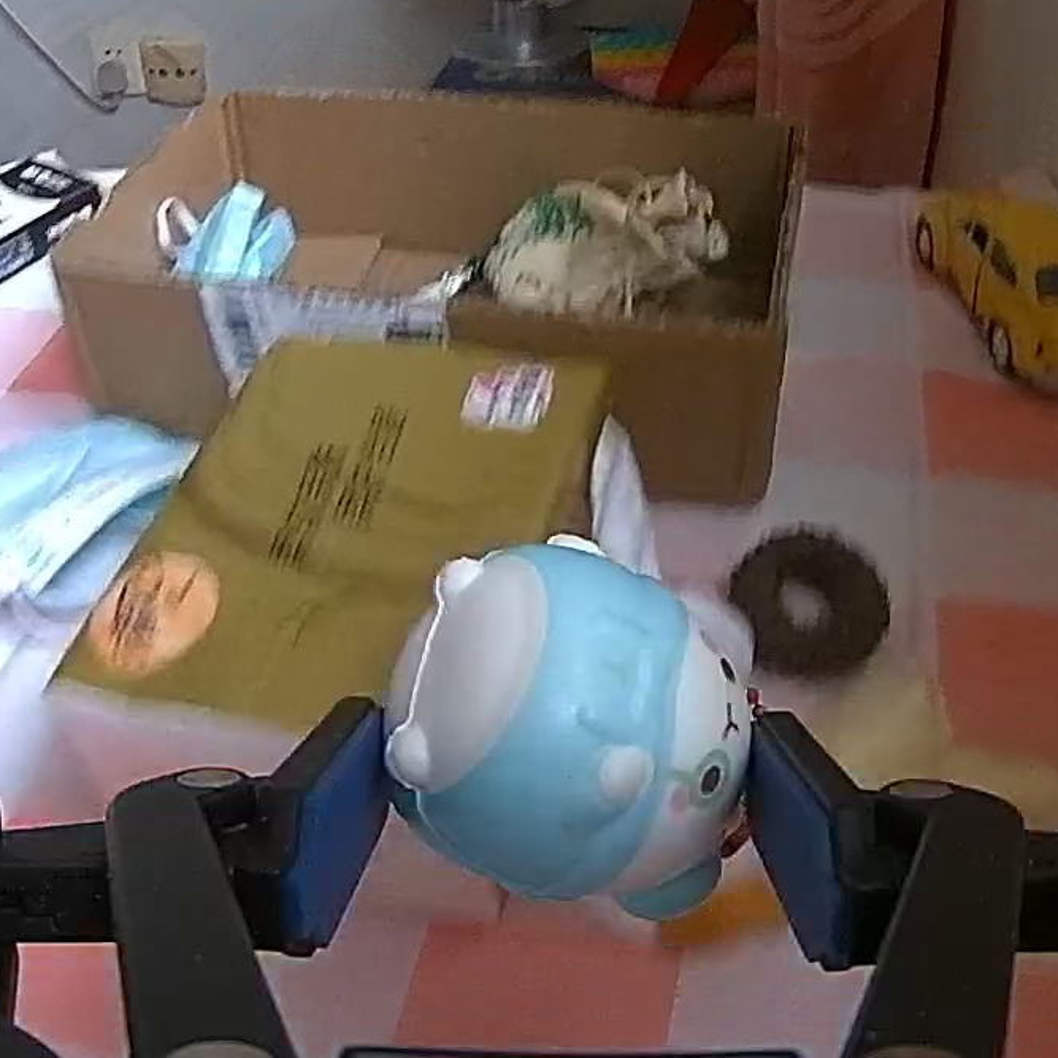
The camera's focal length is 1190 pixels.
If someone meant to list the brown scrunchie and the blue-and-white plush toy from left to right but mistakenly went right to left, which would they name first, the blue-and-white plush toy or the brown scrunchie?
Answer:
the brown scrunchie
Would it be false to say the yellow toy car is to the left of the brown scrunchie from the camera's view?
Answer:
yes
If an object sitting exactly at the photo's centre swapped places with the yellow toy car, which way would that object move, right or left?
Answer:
right
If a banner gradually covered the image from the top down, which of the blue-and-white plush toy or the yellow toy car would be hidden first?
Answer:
the yellow toy car
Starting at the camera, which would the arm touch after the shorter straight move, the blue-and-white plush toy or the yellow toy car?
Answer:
the blue-and-white plush toy
